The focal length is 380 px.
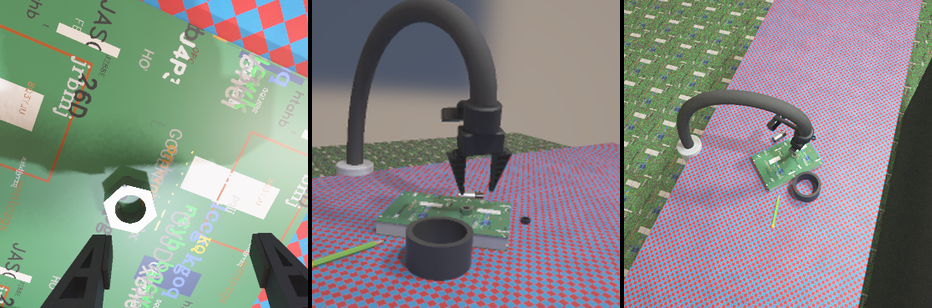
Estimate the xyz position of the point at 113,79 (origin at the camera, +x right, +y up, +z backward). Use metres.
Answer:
(-0.016, 0.029, -0.146)

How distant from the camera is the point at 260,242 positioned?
0.392 feet

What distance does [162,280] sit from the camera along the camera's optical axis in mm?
174

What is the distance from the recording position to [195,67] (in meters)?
0.148

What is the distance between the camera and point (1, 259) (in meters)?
0.164

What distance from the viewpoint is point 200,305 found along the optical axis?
18.0 centimetres

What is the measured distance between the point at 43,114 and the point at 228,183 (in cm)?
8.1

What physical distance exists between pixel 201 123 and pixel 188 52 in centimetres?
2.8

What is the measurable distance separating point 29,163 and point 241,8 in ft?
0.366

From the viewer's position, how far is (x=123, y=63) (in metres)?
0.145

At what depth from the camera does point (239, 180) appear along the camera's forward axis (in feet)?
0.535

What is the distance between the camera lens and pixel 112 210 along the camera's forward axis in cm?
15.1

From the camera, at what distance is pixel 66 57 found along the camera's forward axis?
0.143 metres

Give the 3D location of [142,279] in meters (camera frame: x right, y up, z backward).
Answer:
(-0.005, -0.058, -0.173)

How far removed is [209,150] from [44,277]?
0.092 m

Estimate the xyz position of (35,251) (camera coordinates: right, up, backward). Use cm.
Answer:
(-5.2, -4.3, -16.4)
